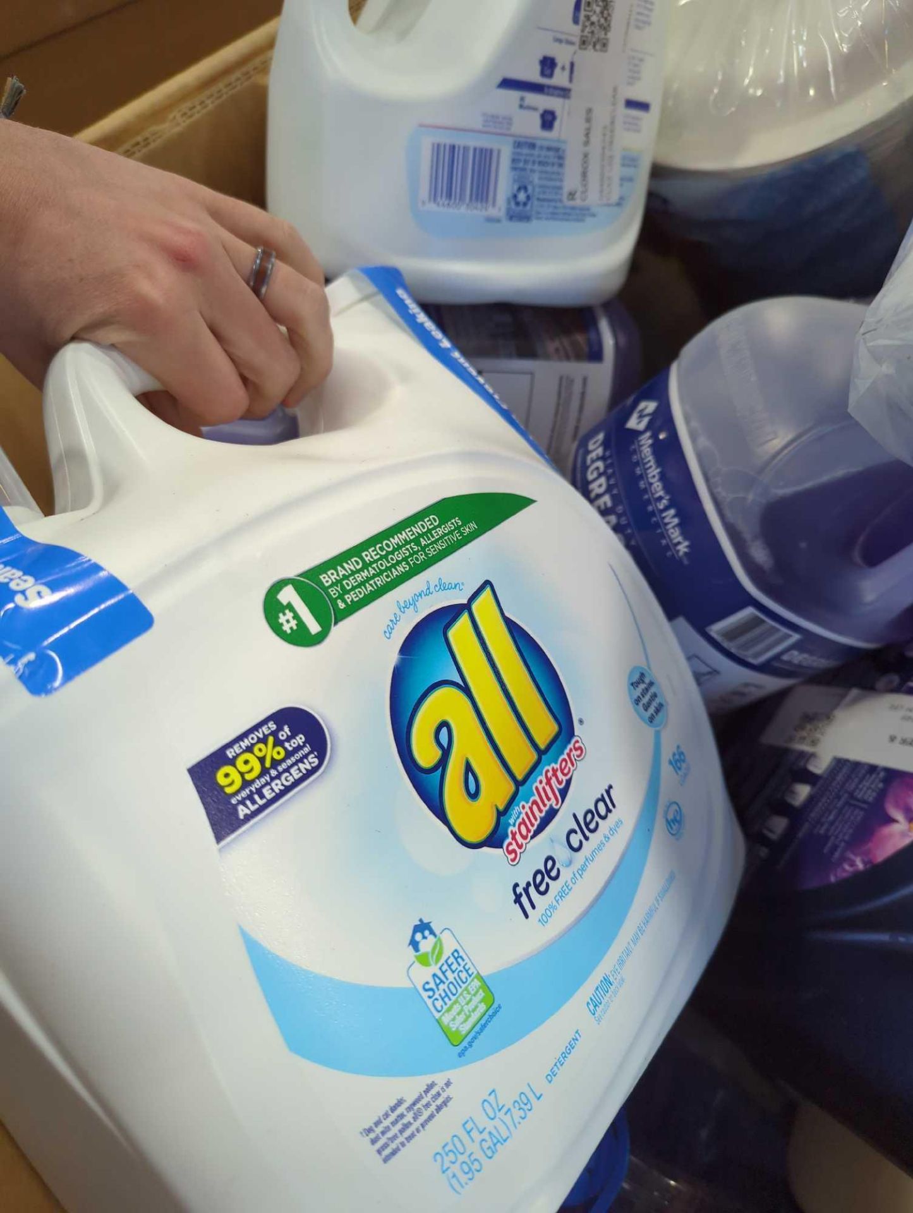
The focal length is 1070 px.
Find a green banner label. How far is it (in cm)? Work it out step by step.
Position in the image: (382, 563)
Edges: (270, 623), (530, 498)
Apparent size = √((530 − 270)² + (623 − 498)²) = 288 px
Actual size ≈ 11.4 cm
Distance = focal length × actual size ÷ apparent size = 1070 × 11.4 ÷ 288 = 42.4 cm
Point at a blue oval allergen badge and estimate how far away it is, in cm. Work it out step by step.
Position in the image: (259, 769)
Edges: (206, 812), (321, 721)
Apparent size = √((321 − 206)² + (812 − 721)²) = 147 px
Actual size ≈ 5.1 cm
Distance = focal length × actual size ÷ apparent size = 1070 × 5.1 ÷ 147 = 37.1 cm
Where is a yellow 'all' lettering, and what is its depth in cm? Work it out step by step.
Position in the image: (481, 721)
Edges: (474, 844), (491, 585)
Apparent size = √((491 − 474)² + (844 − 585)²) = 260 px
Actual size ≈ 10.4 cm
Distance = focal length × actual size ÷ apparent size = 1070 × 10.4 ÷ 260 = 42.8 cm
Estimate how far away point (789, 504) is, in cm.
55.3
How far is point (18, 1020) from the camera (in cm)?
34.7
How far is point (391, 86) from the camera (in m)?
0.562
